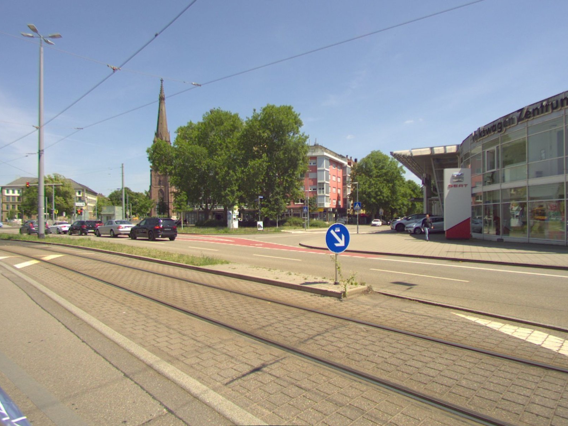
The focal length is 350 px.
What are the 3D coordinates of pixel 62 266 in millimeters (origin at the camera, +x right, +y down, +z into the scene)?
(-7132, 1672, 11143)

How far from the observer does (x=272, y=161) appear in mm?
55299

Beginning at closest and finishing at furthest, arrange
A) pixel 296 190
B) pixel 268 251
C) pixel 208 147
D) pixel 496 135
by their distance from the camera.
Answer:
pixel 268 251 < pixel 496 135 < pixel 296 190 < pixel 208 147

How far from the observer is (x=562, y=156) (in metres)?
19.3

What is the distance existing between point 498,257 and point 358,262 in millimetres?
5289

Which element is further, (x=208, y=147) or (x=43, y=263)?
(x=208, y=147)

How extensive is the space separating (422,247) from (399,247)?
44.1 inches

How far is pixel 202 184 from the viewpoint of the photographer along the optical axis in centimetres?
6045

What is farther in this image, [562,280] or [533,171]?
[533,171]

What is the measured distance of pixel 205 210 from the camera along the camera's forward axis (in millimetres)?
69203

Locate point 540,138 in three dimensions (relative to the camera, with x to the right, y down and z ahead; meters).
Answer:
(13.60, -3.87, 19.36)

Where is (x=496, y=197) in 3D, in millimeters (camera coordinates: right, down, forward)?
(14345, -1018, 24461)

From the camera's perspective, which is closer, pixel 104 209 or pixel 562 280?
pixel 562 280

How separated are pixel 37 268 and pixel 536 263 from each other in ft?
51.8

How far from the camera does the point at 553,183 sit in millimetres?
18457

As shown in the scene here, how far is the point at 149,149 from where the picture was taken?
2600 inches

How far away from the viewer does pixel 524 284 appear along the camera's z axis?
8.32 metres

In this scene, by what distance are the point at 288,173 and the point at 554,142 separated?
144 ft

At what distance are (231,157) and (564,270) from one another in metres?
46.9

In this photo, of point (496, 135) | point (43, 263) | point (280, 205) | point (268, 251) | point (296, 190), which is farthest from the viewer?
point (296, 190)

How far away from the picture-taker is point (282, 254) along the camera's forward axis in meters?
16.8

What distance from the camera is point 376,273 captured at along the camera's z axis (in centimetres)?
995

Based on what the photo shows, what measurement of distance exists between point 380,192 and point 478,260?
6757cm
